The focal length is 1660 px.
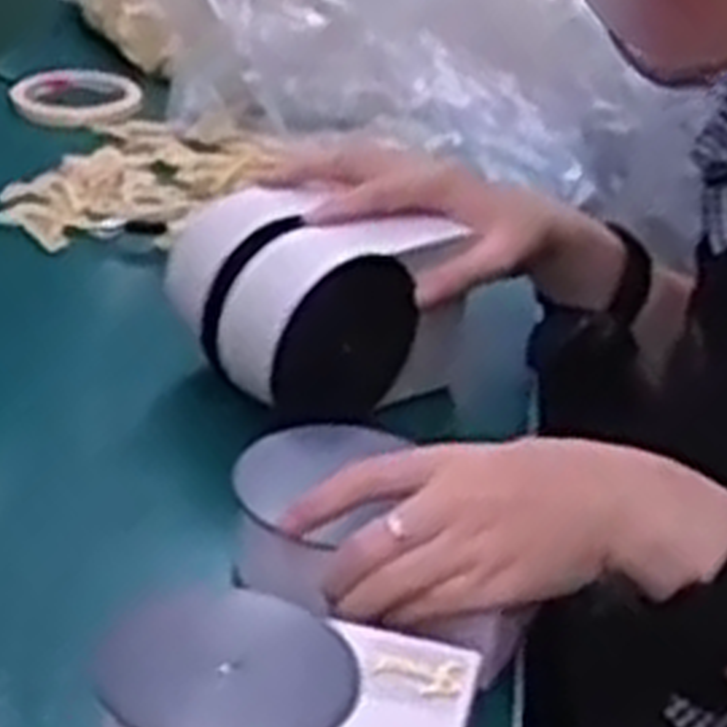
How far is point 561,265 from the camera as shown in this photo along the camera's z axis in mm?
939

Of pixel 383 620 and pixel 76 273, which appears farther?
pixel 76 273

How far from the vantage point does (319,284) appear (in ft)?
2.66

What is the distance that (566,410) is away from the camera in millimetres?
992

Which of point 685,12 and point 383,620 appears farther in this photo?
point 685,12

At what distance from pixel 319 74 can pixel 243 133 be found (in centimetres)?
7.9

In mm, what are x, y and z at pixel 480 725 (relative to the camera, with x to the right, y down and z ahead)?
(45, 141, 644)

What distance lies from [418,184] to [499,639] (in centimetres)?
26.8

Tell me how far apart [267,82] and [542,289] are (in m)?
0.27

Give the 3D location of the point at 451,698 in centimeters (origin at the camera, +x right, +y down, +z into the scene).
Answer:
(3.2, 12.3, 60.6)

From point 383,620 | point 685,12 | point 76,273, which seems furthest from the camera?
point 76,273

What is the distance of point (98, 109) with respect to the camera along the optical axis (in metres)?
1.21

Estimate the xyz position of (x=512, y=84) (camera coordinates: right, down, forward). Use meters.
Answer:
(0.106, -0.198, 1.207)

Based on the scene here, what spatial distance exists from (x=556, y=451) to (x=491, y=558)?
5.6 centimetres

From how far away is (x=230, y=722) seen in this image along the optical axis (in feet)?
1.92

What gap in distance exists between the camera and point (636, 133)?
117.7 cm

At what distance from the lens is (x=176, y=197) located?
1.09 meters

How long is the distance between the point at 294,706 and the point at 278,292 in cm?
27.4

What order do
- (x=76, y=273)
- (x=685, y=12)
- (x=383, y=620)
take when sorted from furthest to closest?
(x=76, y=273) → (x=685, y=12) → (x=383, y=620)

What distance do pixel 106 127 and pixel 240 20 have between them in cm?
13.5

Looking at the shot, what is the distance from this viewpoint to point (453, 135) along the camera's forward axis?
112.6 cm

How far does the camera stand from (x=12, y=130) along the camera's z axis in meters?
1.20
